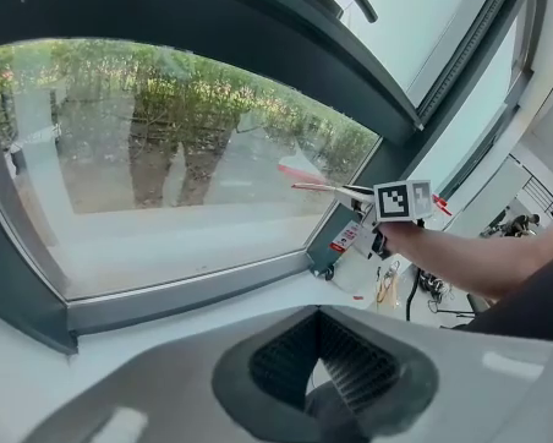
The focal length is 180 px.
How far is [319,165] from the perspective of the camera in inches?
20.15

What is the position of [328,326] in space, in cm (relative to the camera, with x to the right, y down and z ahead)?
(2.7, 6.0, 9.4)

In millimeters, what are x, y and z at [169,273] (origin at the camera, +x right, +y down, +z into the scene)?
(-309, 148, 506)

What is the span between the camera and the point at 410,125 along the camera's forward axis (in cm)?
36.3

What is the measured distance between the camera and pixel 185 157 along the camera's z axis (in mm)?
339

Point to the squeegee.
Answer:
(319, 189)

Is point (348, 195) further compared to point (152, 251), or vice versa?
point (152, 251)

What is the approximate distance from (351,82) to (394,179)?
1.169ft

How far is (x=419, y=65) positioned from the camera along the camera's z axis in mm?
288

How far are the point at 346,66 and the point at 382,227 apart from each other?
28.2 centimetres

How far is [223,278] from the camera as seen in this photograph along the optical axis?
582mm

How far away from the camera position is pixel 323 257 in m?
0.741

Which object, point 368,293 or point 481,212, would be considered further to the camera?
point 481,212

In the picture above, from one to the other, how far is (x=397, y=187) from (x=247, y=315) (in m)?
0.552

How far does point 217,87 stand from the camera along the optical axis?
26.5 cm

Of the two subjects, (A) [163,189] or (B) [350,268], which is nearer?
(A) [163,189]

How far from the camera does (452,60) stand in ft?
0.761

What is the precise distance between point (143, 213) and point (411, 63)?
0.719m
